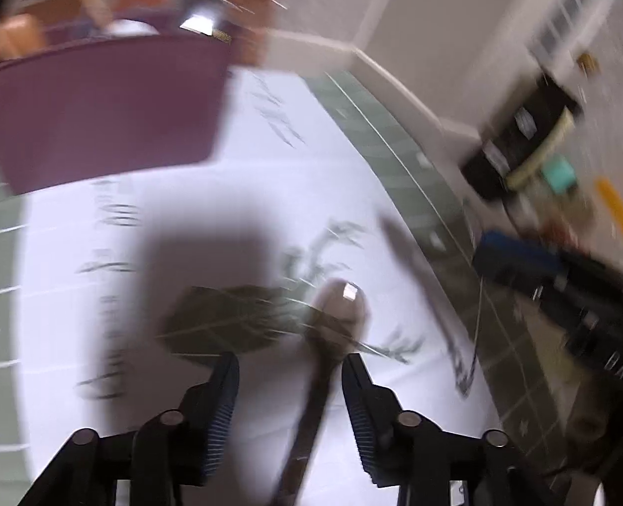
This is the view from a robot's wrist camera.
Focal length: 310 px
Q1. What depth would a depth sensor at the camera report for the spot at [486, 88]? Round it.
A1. Approx. 28cm.

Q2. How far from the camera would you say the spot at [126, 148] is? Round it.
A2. Approx. 17cm.

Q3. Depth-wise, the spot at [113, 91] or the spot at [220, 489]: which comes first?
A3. The spot at [220, 489].

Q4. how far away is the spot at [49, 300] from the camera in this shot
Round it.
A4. Approx. 12cm.

